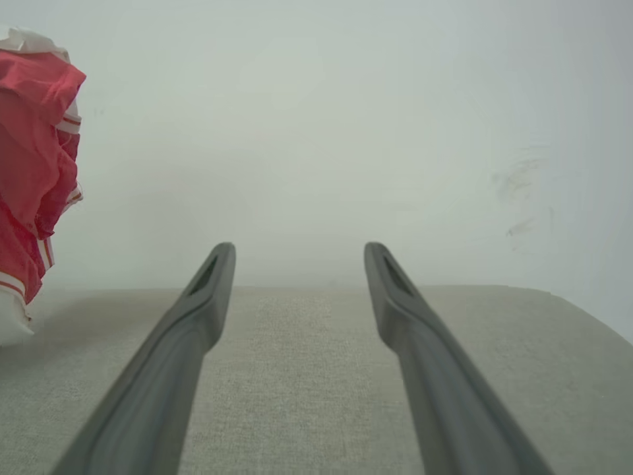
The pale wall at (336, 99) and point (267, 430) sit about 47.1 cm from each other.
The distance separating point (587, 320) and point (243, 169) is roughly 53.2 cm.
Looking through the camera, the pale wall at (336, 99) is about 52.3 cm away.
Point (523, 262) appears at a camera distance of 62.2 cm.
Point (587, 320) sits 39.2 cm from the camera.
